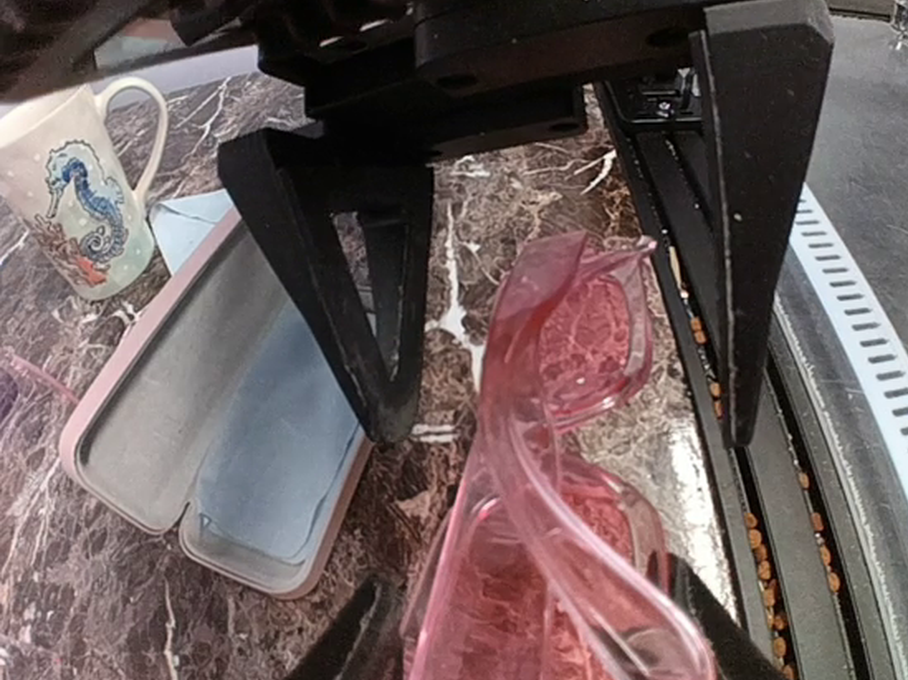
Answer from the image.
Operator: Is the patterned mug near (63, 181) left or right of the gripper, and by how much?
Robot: left 28.2 cm
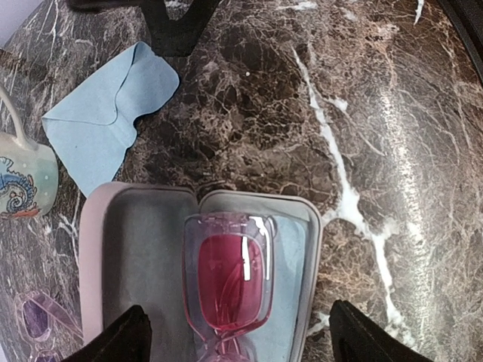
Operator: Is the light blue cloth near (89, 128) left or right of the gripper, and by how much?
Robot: left 12.9 cm
